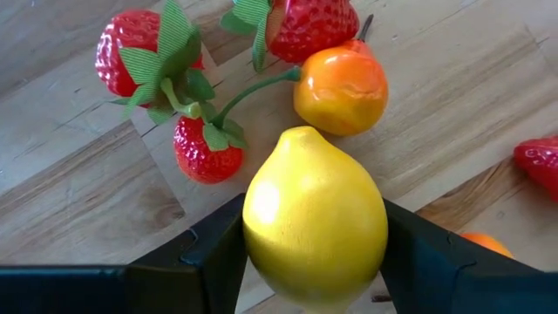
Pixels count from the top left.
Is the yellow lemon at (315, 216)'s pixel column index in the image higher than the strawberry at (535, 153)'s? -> no
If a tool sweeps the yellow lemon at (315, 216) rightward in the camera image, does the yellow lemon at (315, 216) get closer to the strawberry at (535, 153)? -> yes
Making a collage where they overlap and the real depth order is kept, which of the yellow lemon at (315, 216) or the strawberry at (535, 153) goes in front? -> the yellow lemon
